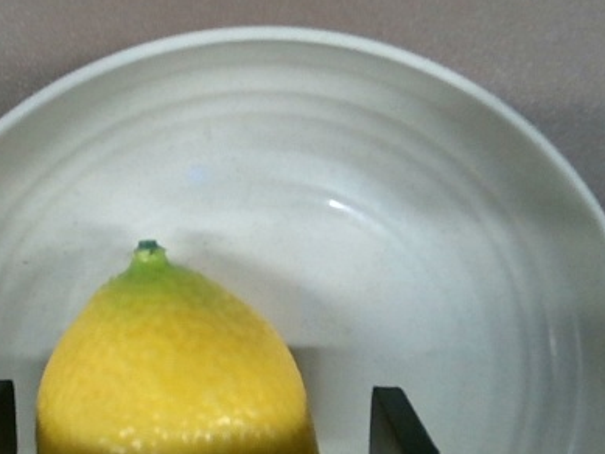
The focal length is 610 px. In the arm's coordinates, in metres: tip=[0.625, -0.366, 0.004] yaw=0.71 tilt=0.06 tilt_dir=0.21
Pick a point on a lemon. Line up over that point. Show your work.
Lemon: pixel (176, 443)
Where the gripper would land: (194, 414)
Offset right in the image ≈ -0.002 m
Offset up in the image ≈ 0.018 m, after correcting for the viewing angle (in raw pixels, the point is below the landing spot)
Image right, in the arm's axes = (cos(yaw), sin(yaw)) = (cos(0.71), sin(0.71)) = (0.758, 0.652)
Image up, in the arm's axes = (-sin(yaw), cos(yaw)) = (-0.652, 0.758)
Move = offset right × image right + offset up × image up = -0.002 × (0.758, 0.652) + 0.018 × (-0.652, 0.758) = (-0.013, 0.012) m
New position = tip + move = (0.625, -0.366) + (-0.013, 0.012) = (0.612, -0.354) m
Distance to move = √((-0.013)² + 0.012²) = 0.018 m
Lined up already (within 0.02 m)? 0.018 < 0.02, so yes
